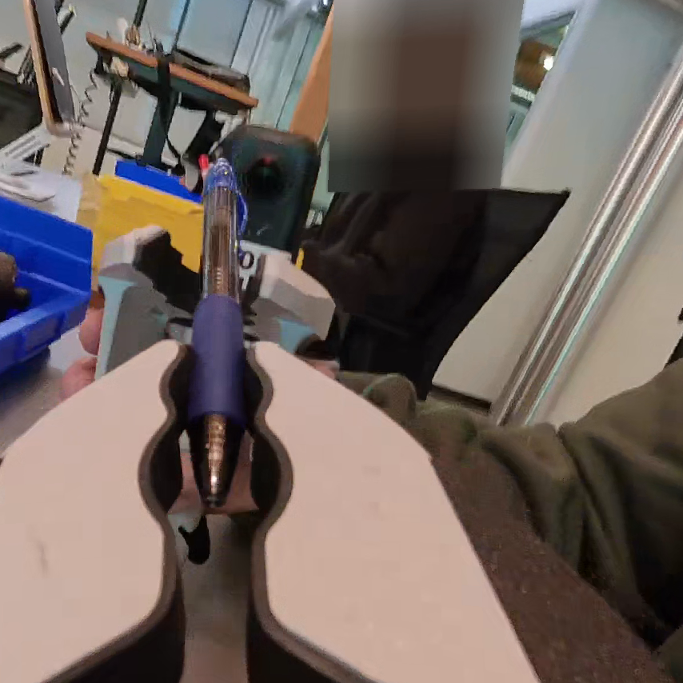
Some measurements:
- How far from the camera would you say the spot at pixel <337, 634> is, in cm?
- Looks like 6.7 centimeters.
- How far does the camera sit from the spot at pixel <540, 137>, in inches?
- The camera is 164.6 inches from the spot at pixel <540, 137>.
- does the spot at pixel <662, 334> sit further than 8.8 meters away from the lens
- no
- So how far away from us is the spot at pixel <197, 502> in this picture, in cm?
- About 26.7 centimeters from the camera.
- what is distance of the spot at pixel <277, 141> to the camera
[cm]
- Its depth is about 29.7 centimeters.
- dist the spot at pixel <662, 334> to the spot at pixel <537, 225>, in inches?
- Looks like 107.9 inches.
